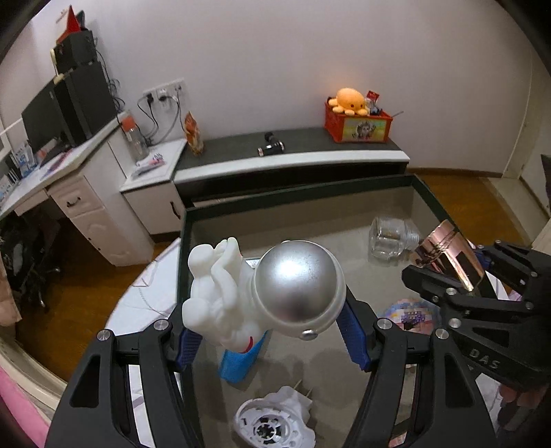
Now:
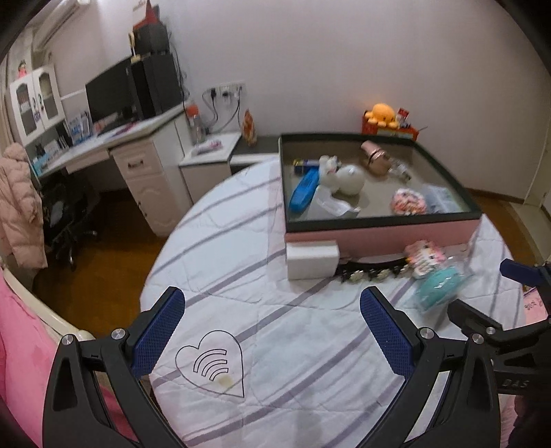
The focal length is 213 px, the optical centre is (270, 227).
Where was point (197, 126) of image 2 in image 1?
[136, 141]
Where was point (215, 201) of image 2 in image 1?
hidden
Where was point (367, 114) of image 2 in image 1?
[331, 102]
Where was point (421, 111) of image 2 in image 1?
[395, 92]
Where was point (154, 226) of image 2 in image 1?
[110, 259]
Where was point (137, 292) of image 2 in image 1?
hidden
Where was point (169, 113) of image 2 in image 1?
[98, 136]
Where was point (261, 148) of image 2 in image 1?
[209, 157]
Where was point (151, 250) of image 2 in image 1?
[113, 284]
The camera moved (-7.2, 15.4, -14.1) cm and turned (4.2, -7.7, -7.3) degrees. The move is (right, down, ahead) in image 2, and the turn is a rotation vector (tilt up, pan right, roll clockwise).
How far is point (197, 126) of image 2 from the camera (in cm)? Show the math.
Match in image 1: (136, 141)
Lens distortion: too large to triangulate
Depth by eye ≈ 115.4 cm
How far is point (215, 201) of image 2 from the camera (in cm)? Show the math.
Match in image 1: hidden, so can't triangulate
Depth by eye ≈ 31.3 cm
